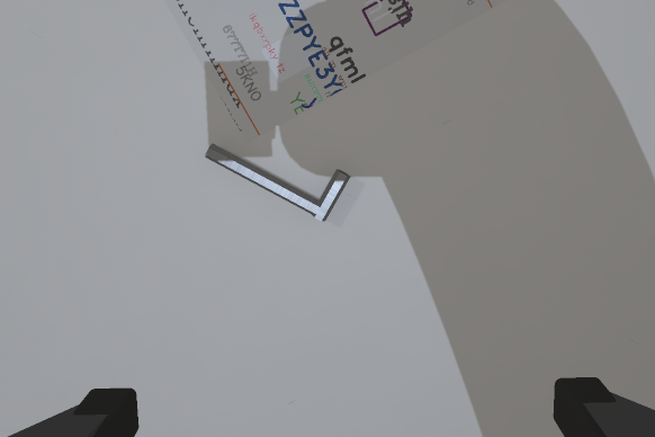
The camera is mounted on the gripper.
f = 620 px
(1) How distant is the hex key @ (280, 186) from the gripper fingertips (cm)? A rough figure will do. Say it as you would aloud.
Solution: Twenty-four centimetres.
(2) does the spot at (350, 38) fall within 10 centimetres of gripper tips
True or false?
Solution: False.
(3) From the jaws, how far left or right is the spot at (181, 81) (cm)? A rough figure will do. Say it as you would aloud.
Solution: Left: nine centimetres.
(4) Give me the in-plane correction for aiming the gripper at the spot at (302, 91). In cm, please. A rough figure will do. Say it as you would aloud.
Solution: Left: two centimetres and up: six centimetres.
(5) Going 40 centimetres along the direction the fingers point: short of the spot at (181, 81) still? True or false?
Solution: False.
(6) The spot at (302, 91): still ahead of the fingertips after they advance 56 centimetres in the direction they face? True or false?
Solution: False.
